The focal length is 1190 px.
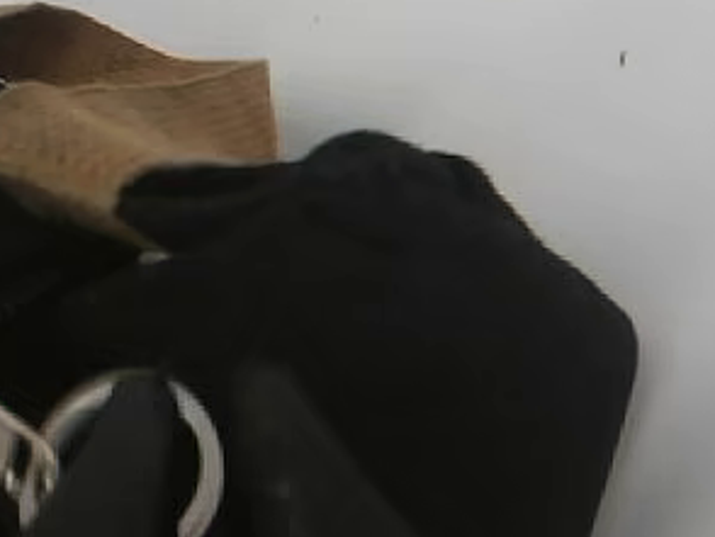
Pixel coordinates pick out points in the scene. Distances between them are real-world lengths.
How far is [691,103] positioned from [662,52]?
1.7 centimetres

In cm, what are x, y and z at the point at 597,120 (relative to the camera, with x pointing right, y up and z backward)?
(6.4, 4.0, -32.9)

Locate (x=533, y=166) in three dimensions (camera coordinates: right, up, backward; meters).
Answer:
(0.047, 0.028, -0.329)

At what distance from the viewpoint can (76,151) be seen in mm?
163

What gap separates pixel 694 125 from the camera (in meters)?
0.322

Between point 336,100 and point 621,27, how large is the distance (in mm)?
80

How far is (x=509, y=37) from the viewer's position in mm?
340

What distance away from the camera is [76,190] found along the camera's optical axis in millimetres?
161

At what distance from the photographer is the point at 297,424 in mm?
106

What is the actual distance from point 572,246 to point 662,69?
0.177ft

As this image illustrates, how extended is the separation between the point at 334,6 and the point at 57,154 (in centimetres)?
20.5

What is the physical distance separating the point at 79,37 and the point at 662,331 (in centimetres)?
16.5

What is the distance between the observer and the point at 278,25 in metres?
0.358

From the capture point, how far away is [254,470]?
0.324 feet

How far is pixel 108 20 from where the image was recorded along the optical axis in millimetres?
372

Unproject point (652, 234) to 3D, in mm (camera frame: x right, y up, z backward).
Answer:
(75, 9, -317)

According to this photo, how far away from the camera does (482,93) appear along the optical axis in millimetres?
338
